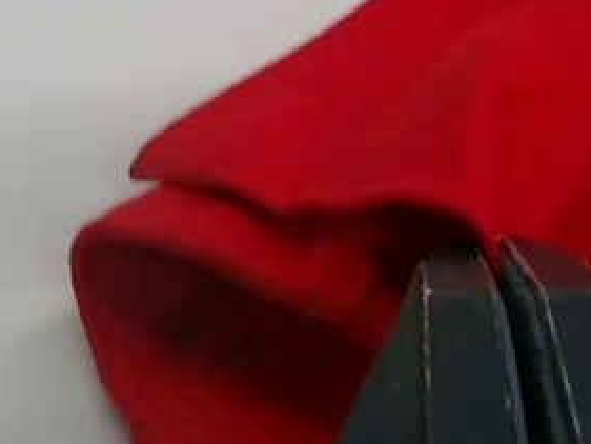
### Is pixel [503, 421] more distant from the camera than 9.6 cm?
no

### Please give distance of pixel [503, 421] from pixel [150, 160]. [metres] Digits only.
0.073

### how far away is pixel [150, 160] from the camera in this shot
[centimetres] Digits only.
12.1

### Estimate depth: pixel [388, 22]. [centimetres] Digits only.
14.5

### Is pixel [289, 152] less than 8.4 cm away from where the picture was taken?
no

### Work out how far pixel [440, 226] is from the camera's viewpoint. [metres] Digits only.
0.094

